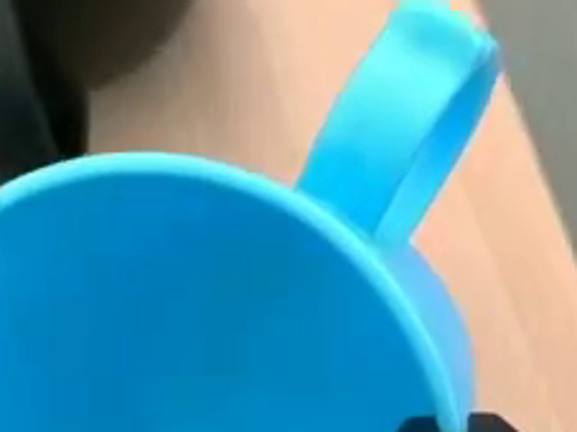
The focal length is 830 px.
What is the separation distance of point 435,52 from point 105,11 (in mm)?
106

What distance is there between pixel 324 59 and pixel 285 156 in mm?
34

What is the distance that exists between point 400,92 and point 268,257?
0.140ft

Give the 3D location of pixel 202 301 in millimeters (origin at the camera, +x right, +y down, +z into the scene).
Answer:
(-15, 15, 146)

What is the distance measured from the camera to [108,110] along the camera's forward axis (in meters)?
0.256

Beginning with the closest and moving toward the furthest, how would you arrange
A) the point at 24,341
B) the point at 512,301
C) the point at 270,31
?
the point at 24,341 → the point at 512,301 → the point at 270,31

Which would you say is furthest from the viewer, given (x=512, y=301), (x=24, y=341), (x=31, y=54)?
(x=512, y=301)

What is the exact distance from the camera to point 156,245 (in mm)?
134

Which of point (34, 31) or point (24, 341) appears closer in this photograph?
point (24, 341)

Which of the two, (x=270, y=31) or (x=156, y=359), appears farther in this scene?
(x=270, y=31)

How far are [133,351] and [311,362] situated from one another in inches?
1.24

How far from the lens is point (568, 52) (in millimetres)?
1333

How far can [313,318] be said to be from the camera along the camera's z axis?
0.146 meters

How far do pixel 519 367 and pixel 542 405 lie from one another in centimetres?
1.3

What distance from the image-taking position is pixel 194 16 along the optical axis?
0.265 m

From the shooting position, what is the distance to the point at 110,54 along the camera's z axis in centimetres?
21.2

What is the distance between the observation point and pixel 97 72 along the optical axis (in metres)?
0.215

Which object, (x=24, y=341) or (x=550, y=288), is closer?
(x=24, y=341)

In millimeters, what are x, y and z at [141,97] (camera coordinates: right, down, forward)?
(-43, -35, 258)

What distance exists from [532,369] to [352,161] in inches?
5.56

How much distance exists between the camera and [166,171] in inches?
4.19

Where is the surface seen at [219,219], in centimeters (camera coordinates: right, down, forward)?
(-1.0, 0.1, 13.1)

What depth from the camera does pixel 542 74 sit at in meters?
1.320
